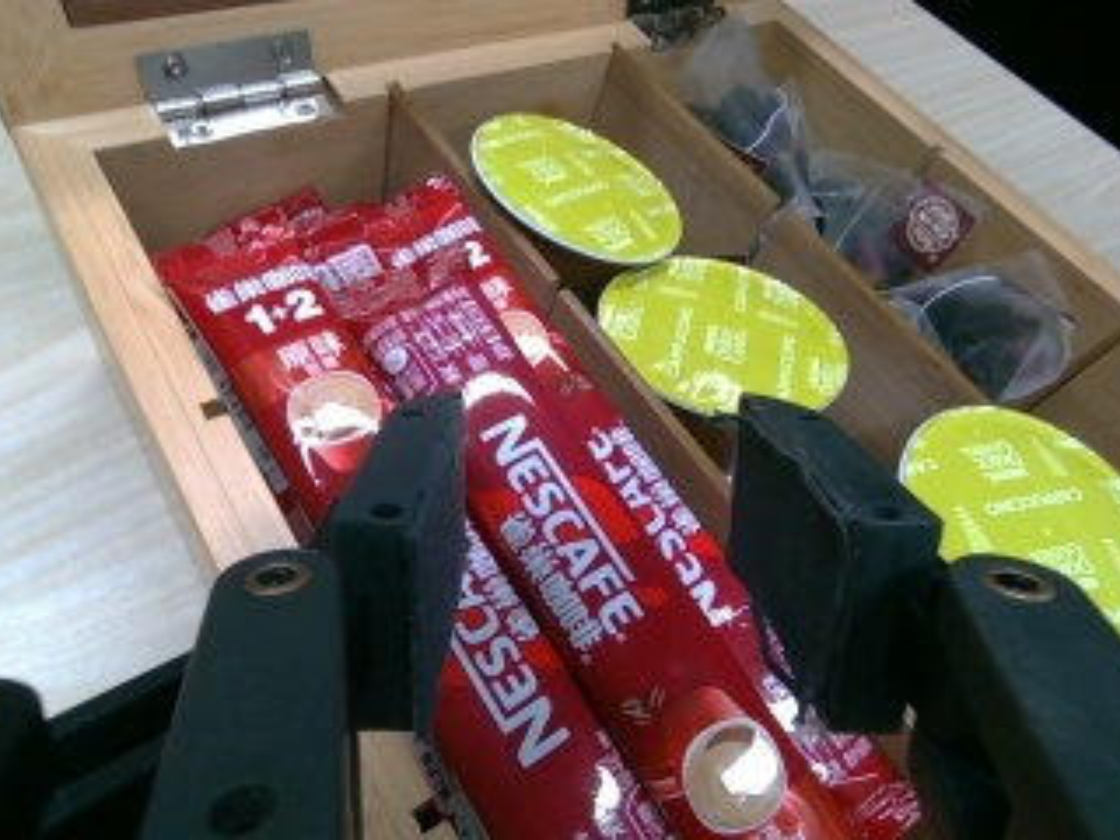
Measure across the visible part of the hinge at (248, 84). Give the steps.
Real size ≈ 3.7 cm
Edge pixels: (151, 104), (316, 71)
Size in pixels = √((316 - 151)² + (104 - 71)²) = 168 px
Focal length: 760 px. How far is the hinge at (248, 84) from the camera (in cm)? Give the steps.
Depth = focal length · real size / size in pixels = 760 · 3.7 / 168 = 16.7 cm
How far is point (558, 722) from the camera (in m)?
0.109
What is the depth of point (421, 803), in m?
0.097
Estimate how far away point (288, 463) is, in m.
0.121
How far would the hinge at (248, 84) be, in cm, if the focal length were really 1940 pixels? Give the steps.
Depth = focal length · real size / size in pixels = 1940 · 3.7 / 168 = 42.7 cm
